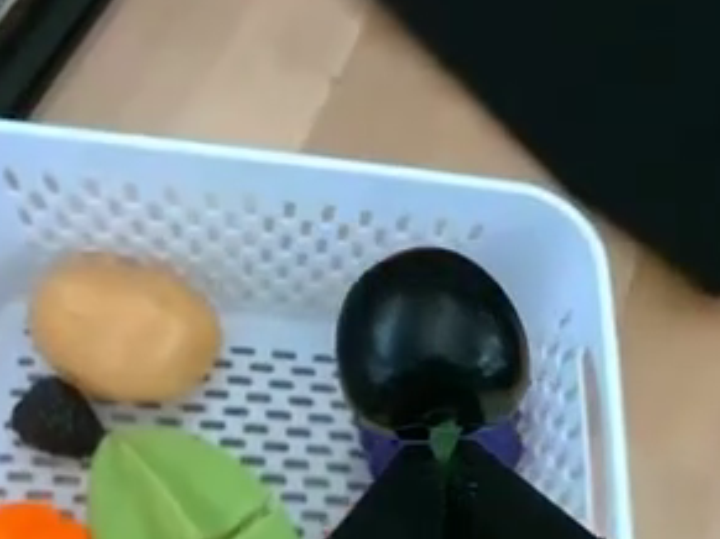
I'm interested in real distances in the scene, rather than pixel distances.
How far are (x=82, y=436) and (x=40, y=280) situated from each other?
49mm

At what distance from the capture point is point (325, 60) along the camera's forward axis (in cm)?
34.0

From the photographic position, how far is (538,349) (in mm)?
237

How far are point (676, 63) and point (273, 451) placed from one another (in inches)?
9.20

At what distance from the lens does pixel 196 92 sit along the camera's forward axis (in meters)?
0.323

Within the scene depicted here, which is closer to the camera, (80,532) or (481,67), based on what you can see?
(80,532)

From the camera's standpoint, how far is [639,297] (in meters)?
0.310

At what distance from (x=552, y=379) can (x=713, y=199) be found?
13.2 cm

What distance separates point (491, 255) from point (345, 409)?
7.5 centimetres

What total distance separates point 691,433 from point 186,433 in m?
0.181

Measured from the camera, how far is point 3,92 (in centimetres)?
29.9

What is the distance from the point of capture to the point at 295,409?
26.7cm

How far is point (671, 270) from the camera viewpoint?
1.044 ft

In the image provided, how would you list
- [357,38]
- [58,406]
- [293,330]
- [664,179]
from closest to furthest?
[58,406] → [293,330] → [664,179] → [357,38]

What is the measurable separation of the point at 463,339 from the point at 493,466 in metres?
0.019

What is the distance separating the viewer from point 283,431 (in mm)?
263

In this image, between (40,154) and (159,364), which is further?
(159,364)

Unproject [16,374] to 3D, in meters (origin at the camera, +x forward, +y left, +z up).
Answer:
(0.257, 0.111, -0.034)

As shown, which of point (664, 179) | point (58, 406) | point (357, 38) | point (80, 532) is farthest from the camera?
point (357, 38)

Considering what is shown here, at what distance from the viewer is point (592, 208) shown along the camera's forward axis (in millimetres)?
326

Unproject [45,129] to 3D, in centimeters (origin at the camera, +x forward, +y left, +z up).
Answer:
(20.9, 8.1, 3.5)

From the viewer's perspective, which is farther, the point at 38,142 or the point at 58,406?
the point at 58,406

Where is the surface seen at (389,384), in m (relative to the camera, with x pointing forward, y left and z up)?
(0.107, -0.004, -0.016)
